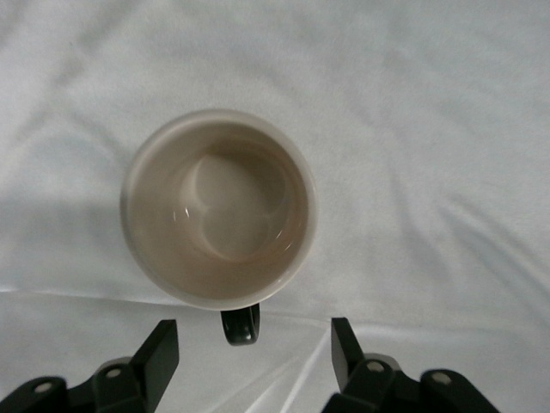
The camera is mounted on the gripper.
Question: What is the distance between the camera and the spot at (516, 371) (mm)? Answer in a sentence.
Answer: From where the picture was taken, the spot at (516, 371) is about 276 millimetres away.

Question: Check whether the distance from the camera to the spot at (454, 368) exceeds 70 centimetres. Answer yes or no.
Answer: no

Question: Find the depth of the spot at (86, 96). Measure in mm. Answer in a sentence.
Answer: The spot at (86, 96) has a depth from the camera of 263 millimetres.

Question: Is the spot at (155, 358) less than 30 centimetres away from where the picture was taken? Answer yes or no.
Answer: yes

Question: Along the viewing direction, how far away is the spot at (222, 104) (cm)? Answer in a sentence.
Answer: The z-distance from the camera to the spot at (222, 104) is 26.2 centimetres.

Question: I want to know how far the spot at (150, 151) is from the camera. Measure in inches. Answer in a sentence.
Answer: The distance between the lens and the spot at (150, 151) is 8.0 inches.

